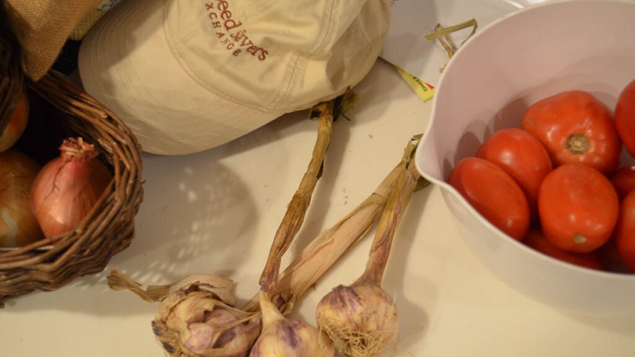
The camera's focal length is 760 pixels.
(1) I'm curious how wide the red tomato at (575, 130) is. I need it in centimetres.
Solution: 7.4 centimetres.
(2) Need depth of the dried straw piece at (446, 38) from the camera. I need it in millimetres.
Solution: 675 millimetres.
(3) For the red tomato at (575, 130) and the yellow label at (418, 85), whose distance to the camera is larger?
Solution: The yellow label.
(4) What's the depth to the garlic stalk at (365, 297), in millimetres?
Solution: 539 millimetres.
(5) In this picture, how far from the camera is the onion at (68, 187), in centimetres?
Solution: 54.8 centimetres.
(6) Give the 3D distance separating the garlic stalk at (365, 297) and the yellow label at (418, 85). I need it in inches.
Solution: 9.1 inches.
